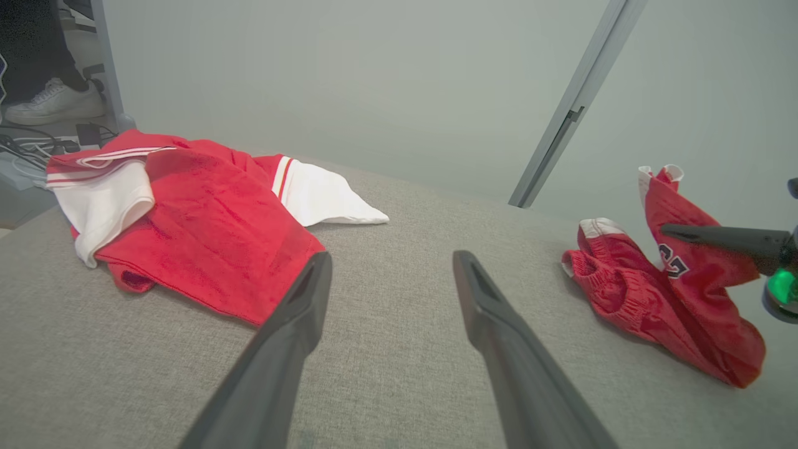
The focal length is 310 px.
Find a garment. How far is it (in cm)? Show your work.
Position in the image: (669, 304)
Endpoints: (626, 330), (726, 250)
Size in pixels = sqrt((726 - 626)^2 + (330 - 250)^2) = 128 px
Actual size: about 10.1 cm
Depth = focal length * actual size / size in pixels = 310 * 10.1 / 128 = 24.5 cm
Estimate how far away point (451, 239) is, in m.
0.337
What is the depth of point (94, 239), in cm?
21.2
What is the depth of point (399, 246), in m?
0.304
